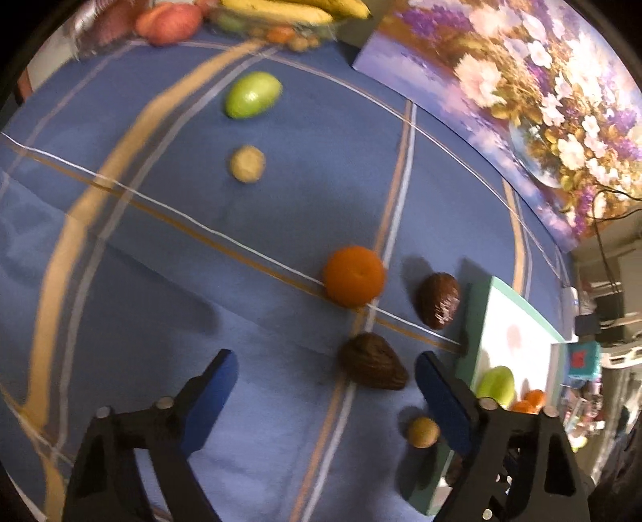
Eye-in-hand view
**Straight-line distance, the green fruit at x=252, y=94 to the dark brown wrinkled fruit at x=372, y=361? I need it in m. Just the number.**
0.209

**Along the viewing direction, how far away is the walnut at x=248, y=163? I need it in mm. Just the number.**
142

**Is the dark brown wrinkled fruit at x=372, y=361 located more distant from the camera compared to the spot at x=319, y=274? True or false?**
False.

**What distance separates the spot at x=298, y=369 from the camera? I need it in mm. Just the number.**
145

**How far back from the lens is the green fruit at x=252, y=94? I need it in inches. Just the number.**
5.6

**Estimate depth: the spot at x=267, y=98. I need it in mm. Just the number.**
153

